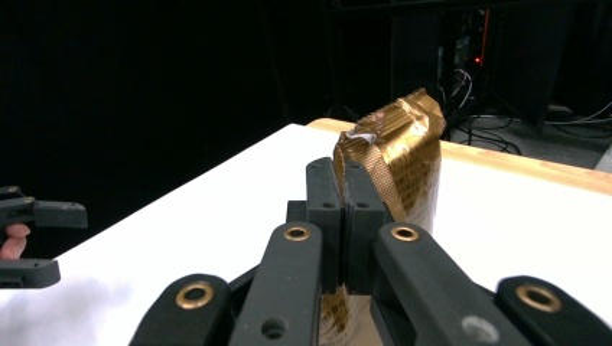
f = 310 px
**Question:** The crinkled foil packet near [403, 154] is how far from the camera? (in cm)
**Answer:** Maybe 12.5 cm.

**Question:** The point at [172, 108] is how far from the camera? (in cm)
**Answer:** Maybe 106.6 cm.

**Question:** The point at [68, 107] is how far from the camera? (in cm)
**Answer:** Maybe 87.9 cm.

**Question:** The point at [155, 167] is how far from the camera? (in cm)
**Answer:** Maybe 107.5 cm.

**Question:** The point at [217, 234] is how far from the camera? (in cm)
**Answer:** Maybe 39.0 cm.

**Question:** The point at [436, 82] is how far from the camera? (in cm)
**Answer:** Maybe 150.3 cm.

